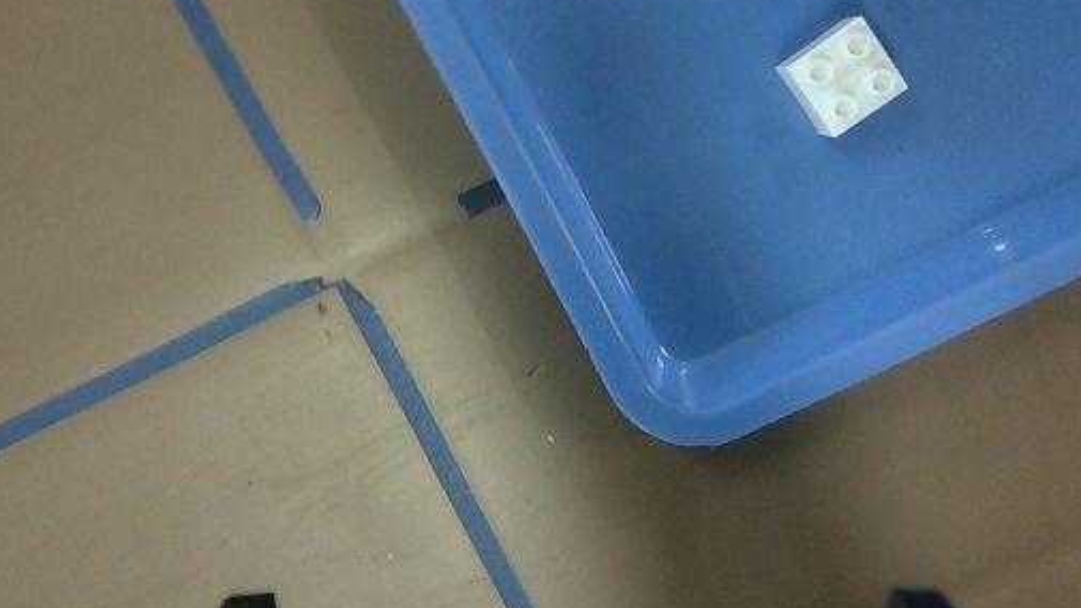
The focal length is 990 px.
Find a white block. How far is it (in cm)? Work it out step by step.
Position in the image: (844, 76)
Opposite edges: (800, 106), (883, 49)
Apparent size = sqrt((883 - 800)^2 + (106 - 49)^2) = 101 px
Real size ≈ 3.5 cm
Depth = focal length * real size / apparent size = 990 * 3.5 / 101 = 34.3 cm
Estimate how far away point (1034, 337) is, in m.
0.399
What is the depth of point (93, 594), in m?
0.431
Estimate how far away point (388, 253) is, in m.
0.401
